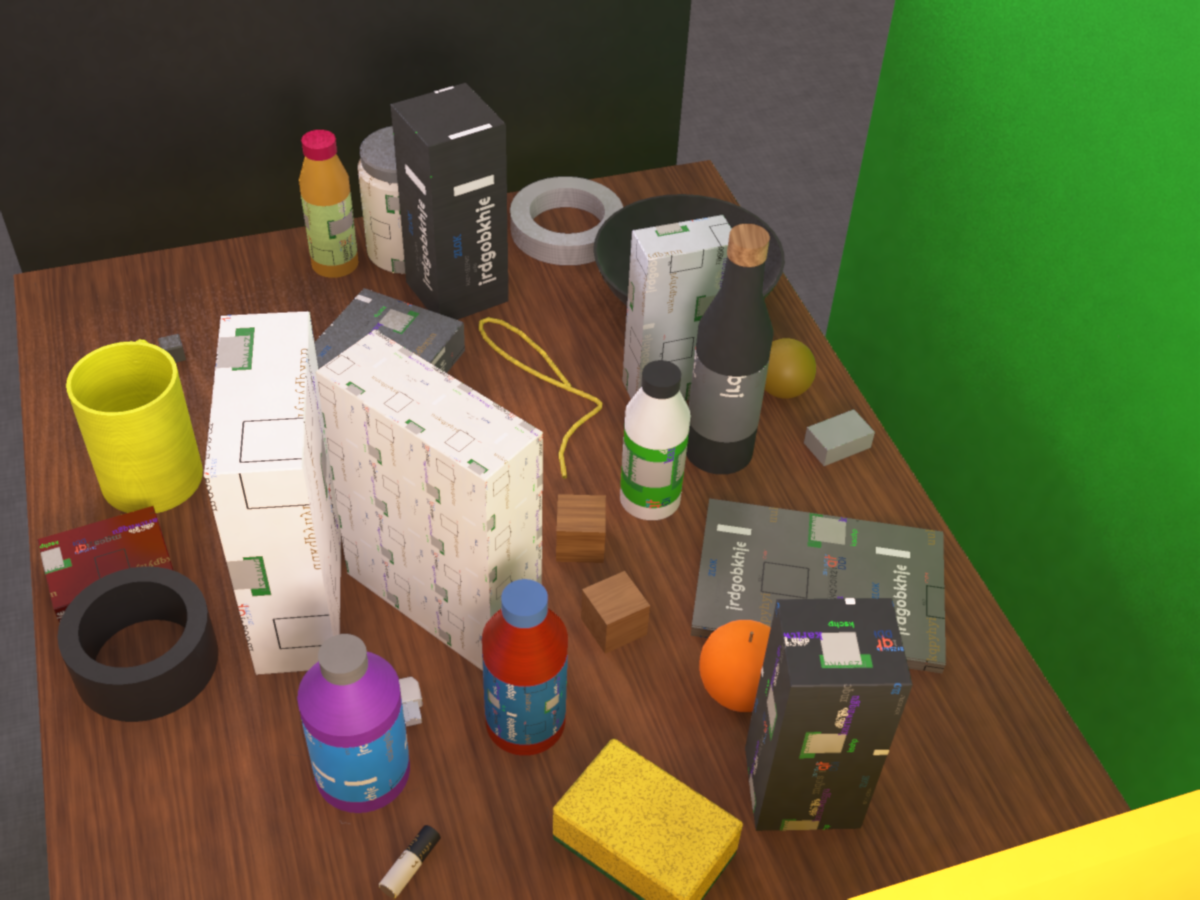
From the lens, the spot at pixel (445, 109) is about 1174mm away.
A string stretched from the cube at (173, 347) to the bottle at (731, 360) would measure 508mm.
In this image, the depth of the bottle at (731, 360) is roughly 1068mm.
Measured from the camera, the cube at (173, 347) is 1221mm away.
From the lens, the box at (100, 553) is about 1049mm away.
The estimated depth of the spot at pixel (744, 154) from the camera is 3101mm.
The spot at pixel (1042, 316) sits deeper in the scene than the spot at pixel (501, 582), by 339mm.
